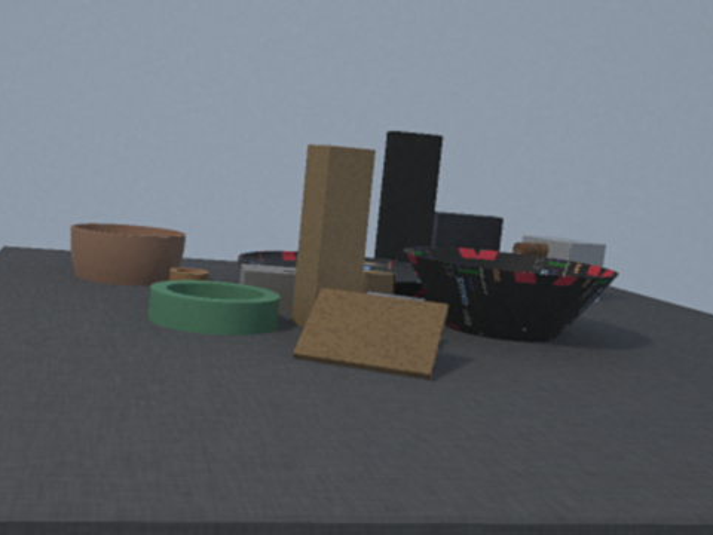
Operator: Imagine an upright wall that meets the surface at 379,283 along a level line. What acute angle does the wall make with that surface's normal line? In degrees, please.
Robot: 89
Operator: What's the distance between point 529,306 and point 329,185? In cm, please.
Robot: 18
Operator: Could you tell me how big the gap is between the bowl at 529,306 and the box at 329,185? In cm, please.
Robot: 6
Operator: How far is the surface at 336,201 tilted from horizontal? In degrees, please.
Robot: 90
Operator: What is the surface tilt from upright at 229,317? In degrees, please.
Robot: 0
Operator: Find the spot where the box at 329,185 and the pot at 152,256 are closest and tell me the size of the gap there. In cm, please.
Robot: 17
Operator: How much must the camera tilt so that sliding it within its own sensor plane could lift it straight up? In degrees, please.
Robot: 6
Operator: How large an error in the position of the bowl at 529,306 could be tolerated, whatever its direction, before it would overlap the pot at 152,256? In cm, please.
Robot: 22
